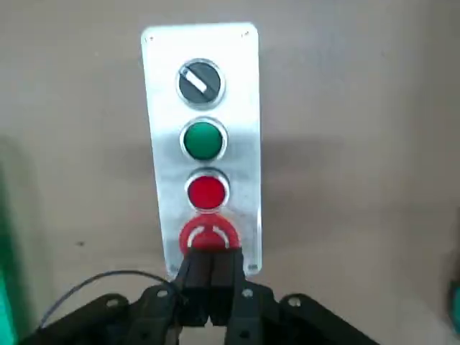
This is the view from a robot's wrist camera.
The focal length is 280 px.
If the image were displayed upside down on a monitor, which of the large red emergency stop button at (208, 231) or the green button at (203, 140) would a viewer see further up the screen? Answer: The large red emergency stop button
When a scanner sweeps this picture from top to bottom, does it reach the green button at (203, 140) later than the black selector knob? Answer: Yes
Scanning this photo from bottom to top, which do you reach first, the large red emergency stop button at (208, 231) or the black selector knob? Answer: The large red emergency stop button
